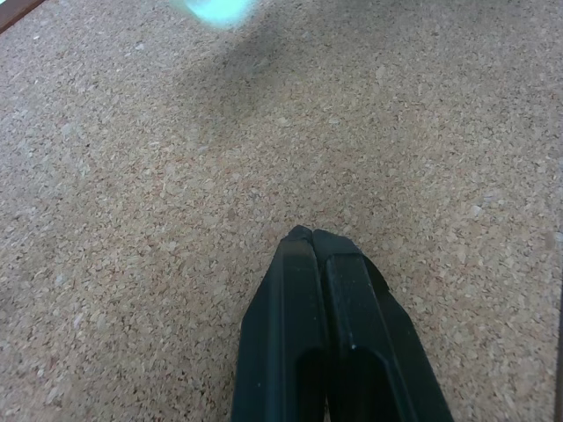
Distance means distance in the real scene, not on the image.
- point-to-point distance point (278,158)–point (497,403): 9.2 centimeters
- point (278,158) depth (from camera): 12.1 centimeters
- Euclidean point (13,374)–point (148,251): 4.7 centimeters
- point (497,403) distance to camera: 8.1 centimeters
- spatial distance point (149,345) to point (168,390): 1.3 centimeters
- measured depth of point (13,374): 9.2 centimeters
- distance camera to point (148,251): 10.7 centimeters
